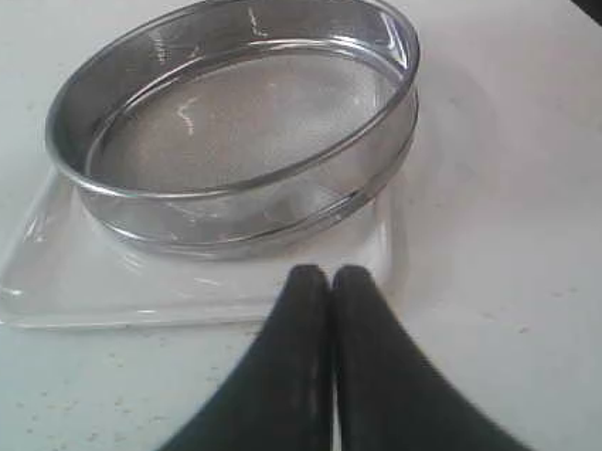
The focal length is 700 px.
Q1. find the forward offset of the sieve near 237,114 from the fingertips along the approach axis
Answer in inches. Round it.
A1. 13 inches

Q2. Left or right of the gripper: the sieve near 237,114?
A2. left

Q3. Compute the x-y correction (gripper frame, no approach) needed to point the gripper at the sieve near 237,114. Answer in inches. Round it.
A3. left 2 inches and down 3 inches

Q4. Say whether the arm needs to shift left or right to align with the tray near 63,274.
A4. left

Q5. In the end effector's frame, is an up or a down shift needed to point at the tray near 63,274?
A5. down

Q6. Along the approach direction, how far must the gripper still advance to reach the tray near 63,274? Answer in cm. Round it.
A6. 21 centimeters

